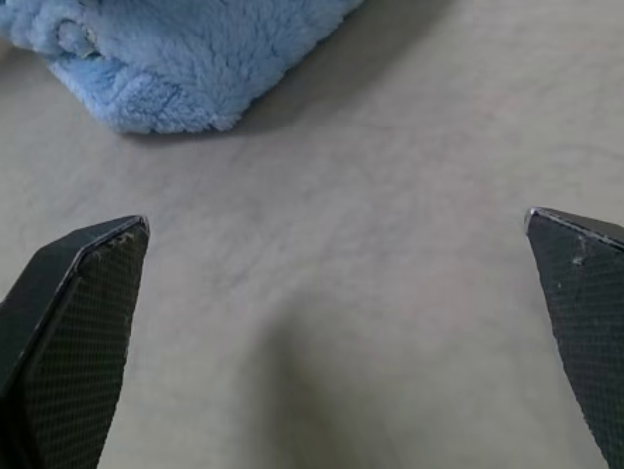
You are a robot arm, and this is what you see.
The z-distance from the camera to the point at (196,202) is 0.154 m.
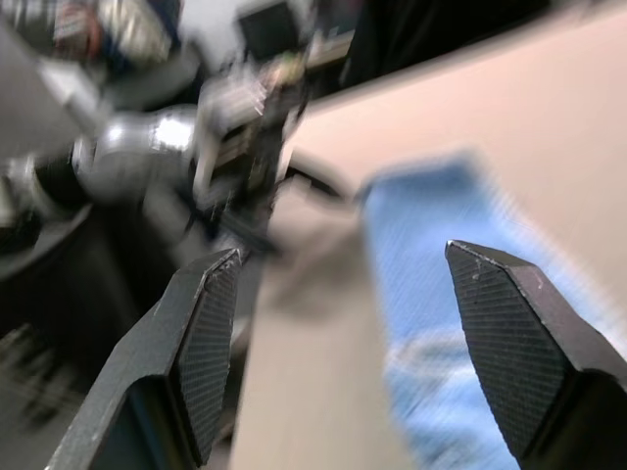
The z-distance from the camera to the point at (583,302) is 0.194 m.
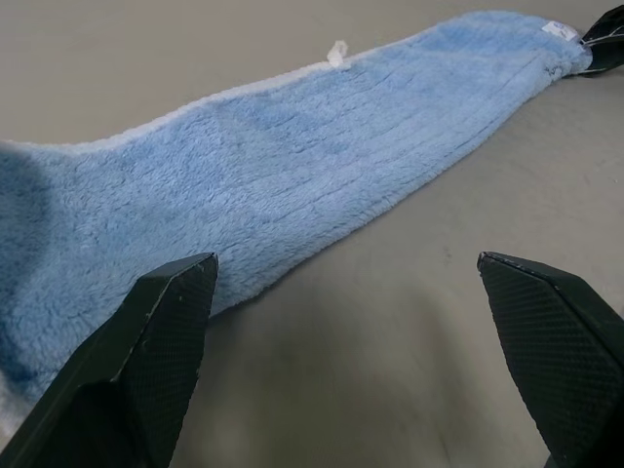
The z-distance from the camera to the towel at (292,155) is 0.166 m.
